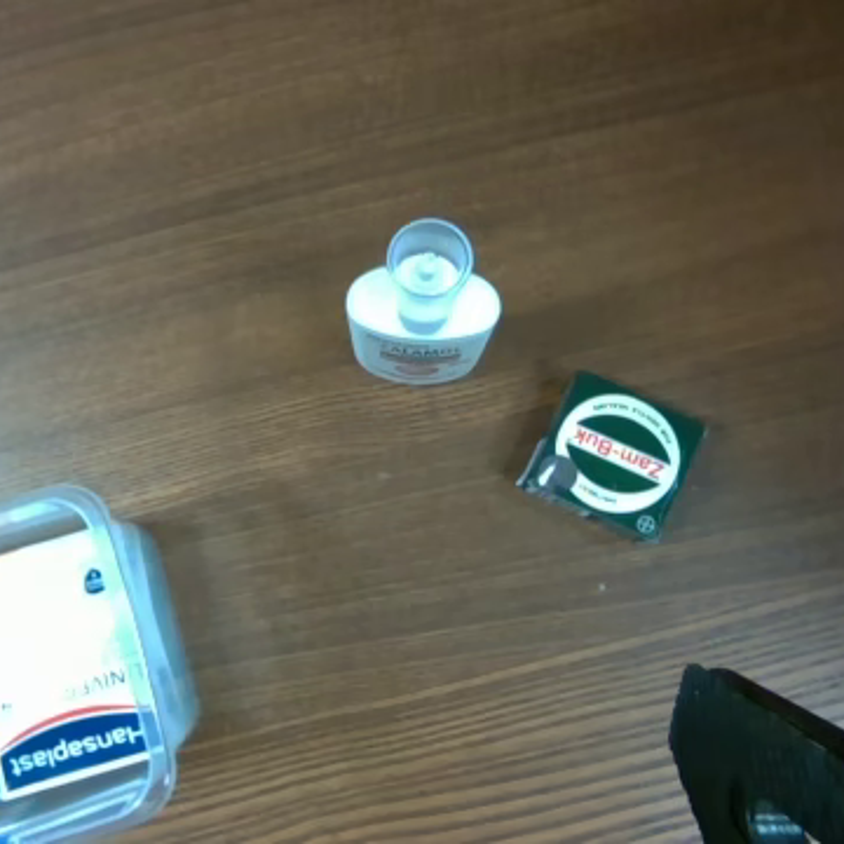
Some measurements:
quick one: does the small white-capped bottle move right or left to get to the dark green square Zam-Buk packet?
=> Right
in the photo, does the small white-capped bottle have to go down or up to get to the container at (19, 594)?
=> Down
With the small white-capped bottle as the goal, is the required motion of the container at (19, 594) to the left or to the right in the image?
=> Right
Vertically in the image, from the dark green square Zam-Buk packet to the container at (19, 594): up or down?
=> Down
